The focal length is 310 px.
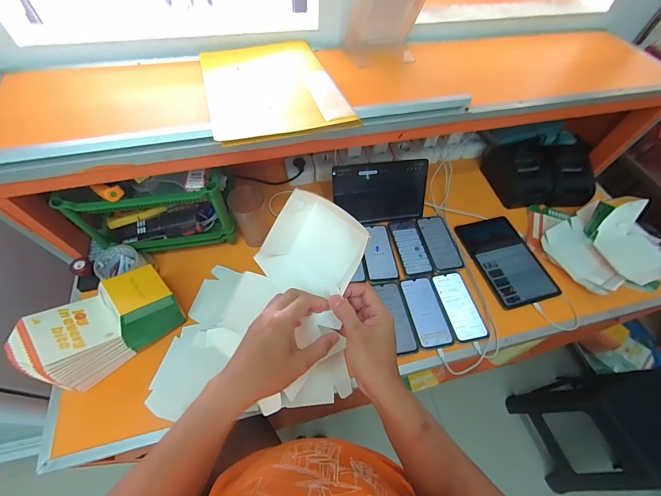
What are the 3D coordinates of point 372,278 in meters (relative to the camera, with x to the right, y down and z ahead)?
(0.103, 0.074, 0.754)

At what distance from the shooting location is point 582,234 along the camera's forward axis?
80.1cm

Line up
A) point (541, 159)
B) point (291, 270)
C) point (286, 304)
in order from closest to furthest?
point (286, 304)
point (291, 270)
point (541, 159)

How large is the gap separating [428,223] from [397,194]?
4.91 inches

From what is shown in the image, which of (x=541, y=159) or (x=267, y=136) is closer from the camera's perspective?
(x=267, y=136)

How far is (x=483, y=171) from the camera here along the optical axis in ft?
3.15

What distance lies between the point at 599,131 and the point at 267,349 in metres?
1.08

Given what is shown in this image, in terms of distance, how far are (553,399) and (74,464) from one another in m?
1.55

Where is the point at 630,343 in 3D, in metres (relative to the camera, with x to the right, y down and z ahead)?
(1.331, 0.422, 1.359)

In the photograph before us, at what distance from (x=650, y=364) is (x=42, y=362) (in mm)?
2034

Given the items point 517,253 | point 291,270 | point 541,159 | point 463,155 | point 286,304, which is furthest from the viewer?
point 463,155

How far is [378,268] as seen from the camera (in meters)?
0.77

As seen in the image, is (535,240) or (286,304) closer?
(286,304)

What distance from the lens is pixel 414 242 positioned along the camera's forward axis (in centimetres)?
80.5

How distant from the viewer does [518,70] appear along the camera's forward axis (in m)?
0.69

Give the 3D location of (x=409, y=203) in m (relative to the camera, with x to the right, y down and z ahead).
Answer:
(0.212, -0.120, 0.824)

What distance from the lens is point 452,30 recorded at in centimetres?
79.1

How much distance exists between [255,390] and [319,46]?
2.515ft

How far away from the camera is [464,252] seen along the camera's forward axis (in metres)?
0.81

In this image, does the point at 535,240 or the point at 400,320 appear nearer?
the point at 400,320

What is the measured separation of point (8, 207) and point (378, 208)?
2.427 ft

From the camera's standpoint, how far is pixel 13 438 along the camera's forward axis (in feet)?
3.56

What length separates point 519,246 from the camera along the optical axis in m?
0.81
